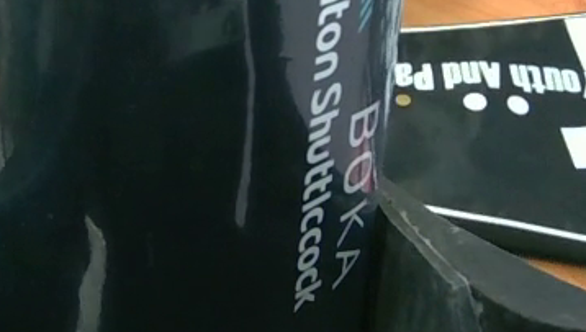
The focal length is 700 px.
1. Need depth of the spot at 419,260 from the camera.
About 3.7 inches.
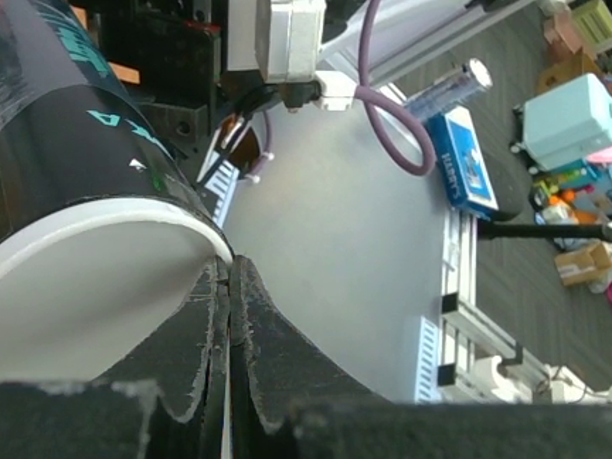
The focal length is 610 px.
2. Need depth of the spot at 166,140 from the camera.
About 12.9 inches.
